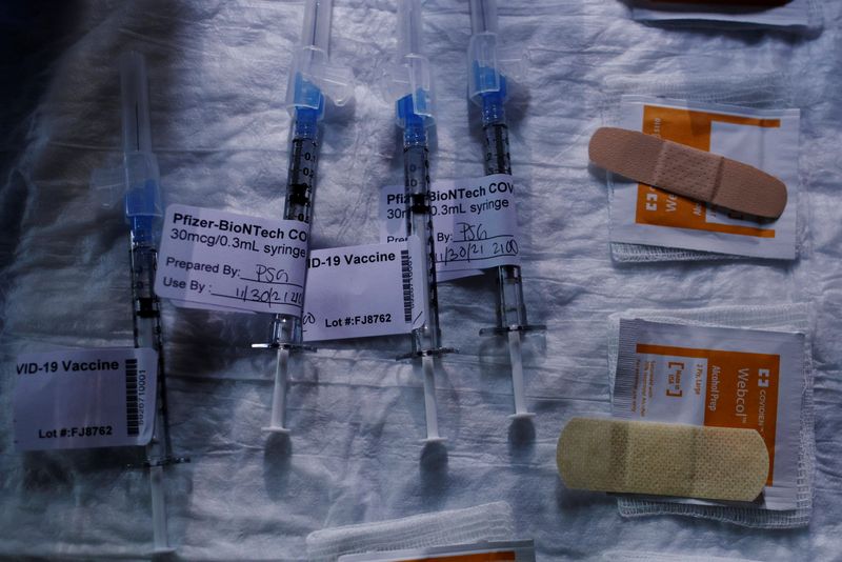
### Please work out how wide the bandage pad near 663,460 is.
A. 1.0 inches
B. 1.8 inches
A.

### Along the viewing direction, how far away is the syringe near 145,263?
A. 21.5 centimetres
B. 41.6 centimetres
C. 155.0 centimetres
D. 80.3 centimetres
B.

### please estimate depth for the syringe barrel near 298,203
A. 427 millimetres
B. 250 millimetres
A.

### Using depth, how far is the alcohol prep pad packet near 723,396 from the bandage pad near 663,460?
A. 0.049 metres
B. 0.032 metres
B.

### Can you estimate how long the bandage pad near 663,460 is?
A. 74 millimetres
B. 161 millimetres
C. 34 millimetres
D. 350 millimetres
A.

